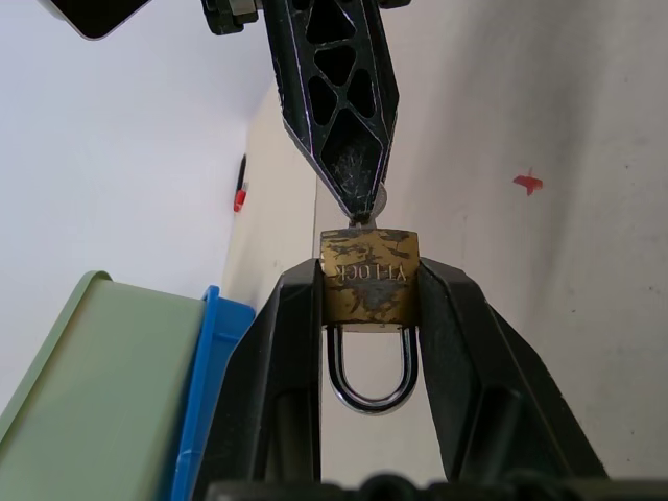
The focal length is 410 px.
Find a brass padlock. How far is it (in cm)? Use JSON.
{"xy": [370, 265], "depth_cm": 9.2}
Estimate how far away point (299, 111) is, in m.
0.100
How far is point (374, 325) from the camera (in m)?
0.089
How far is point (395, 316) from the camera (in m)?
0.088
